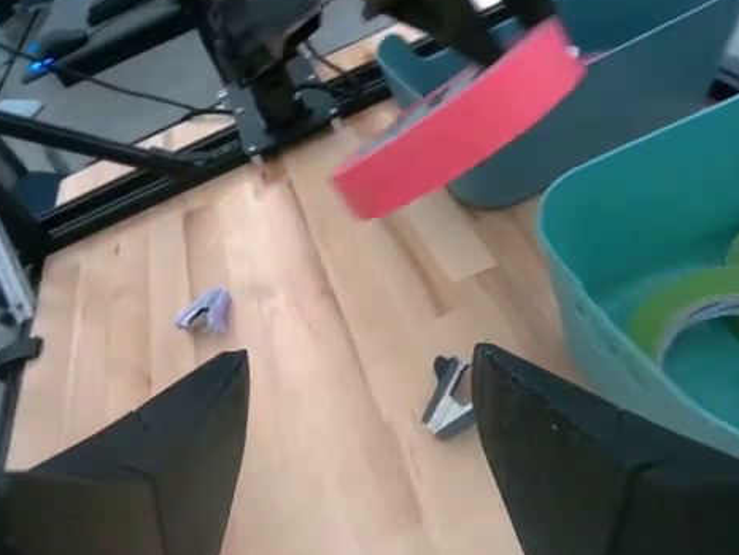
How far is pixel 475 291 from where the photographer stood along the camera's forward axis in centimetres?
42.5

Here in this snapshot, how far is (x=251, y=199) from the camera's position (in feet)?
1.925

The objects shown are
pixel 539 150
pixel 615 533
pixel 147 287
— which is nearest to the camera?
pixel 615 533

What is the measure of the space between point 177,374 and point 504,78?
0.373 meters

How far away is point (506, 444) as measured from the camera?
0.303 ft

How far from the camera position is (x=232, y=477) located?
0.088 m

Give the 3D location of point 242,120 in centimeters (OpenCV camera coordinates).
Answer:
(-16.8, -20.7, 66.1)

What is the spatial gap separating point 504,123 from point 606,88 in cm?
25.6

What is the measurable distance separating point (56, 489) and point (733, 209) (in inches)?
17.30

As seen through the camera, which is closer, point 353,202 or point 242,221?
point 353,202

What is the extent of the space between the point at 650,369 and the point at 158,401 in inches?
8.59

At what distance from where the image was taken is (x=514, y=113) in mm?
197

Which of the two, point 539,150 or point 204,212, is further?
point 204,212

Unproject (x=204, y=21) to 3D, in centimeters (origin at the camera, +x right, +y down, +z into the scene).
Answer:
(-32.7, -50.6, 98.3)

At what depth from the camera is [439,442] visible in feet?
1.153

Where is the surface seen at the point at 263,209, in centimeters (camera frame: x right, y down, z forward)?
(-12.1, -7.7, 57.0)

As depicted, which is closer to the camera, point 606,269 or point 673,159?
point 673,159

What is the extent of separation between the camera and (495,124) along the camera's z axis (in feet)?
0.643

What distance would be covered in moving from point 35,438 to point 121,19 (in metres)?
0.887

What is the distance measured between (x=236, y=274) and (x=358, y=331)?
158 mm

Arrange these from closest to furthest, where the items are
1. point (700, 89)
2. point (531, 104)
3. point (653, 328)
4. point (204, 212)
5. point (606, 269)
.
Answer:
point (531, 104) → point (653, 328) → point (606, 269) → point (700, 89) → point (204, 212)

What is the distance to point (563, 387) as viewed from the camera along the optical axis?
0.087m

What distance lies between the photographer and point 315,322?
447 millimetres
